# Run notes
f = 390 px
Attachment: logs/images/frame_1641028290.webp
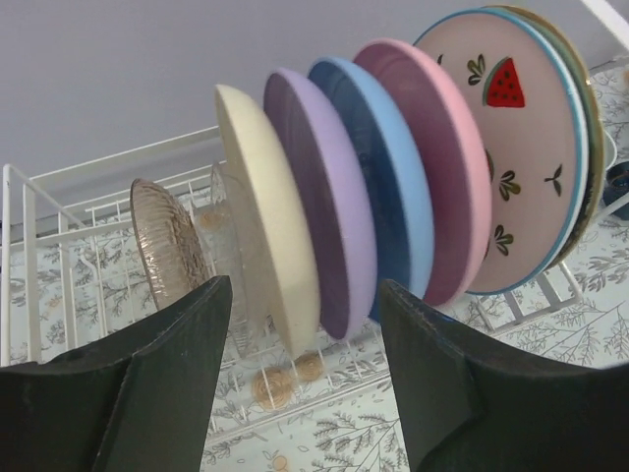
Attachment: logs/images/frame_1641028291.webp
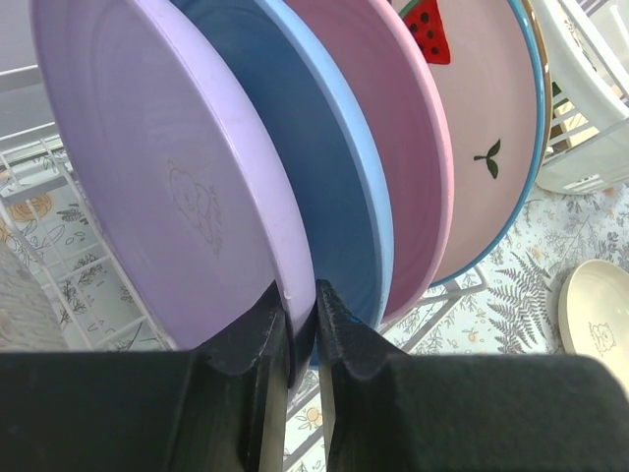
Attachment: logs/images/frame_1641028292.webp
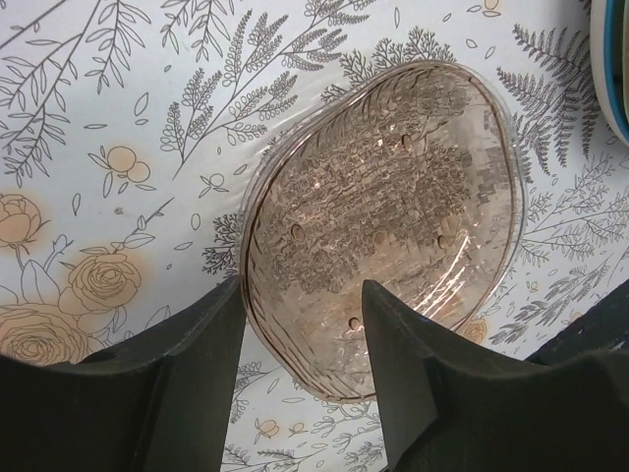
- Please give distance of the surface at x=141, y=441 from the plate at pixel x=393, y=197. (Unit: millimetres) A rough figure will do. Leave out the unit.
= 157
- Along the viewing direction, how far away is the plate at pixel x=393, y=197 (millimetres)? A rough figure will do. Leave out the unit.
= 191
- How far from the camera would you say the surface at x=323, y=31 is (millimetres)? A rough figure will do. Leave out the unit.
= 153
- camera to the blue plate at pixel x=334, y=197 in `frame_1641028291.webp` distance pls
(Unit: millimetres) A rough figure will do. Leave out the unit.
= 134
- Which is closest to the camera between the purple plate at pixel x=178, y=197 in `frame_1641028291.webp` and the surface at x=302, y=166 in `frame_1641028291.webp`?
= surface at x=302, y=166 in `frame_1641028291.webp`
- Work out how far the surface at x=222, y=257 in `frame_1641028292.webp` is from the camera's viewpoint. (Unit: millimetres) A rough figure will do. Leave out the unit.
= 174
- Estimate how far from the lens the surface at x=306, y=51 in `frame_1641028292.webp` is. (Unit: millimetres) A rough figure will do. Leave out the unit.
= 154
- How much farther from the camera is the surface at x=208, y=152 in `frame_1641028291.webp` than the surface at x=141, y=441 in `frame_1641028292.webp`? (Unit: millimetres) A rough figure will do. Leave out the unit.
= 97
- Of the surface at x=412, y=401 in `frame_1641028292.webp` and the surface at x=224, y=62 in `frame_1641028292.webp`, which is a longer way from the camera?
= surface at x=224, y=62 in `frame_1641028292.webp`
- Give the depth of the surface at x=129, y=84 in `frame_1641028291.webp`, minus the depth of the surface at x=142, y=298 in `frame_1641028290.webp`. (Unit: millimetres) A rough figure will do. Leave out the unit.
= -242
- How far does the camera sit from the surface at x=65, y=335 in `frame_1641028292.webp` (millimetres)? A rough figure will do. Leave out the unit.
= 163
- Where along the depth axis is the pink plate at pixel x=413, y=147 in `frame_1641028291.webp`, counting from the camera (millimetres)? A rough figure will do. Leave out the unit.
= 140
